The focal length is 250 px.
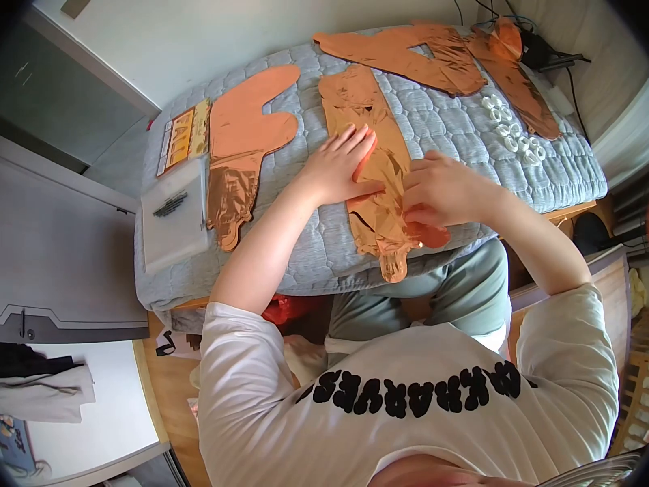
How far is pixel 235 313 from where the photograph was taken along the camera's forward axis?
34.2 centimetres

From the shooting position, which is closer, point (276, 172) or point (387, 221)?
point (387, 221)

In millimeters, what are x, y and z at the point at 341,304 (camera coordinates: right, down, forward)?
(43, 149, 597)

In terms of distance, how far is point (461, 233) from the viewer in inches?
13.91

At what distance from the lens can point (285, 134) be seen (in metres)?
0.44

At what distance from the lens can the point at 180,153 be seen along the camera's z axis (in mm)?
494

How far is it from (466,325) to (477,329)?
32mm

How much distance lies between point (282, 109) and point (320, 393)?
51.3 centimetres

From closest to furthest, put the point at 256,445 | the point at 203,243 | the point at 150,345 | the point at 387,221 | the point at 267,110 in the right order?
the point at 256,445 < the point at 387,221 < the point at 203,243 < the point at 267,110 < the point at 150,345

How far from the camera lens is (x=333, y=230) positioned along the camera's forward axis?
38.9 cm

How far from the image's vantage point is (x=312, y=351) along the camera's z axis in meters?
0.65

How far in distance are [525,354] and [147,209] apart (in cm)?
80.3

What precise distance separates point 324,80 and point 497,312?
619 mm

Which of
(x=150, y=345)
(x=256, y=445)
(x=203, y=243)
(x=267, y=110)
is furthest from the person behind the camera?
(x=150, y=345)

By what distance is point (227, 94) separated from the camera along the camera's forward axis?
0.51m

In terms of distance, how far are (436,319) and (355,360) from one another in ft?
0.82

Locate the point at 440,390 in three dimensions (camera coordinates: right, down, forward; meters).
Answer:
(0.147, 0.182, 0.247)

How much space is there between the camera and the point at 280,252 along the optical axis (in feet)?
1.20

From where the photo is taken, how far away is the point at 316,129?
1.420ft

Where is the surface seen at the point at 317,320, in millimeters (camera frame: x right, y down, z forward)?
(-34, 362, 1138)

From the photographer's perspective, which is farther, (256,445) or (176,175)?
(176,175)

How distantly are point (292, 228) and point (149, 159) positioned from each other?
0.50 meters
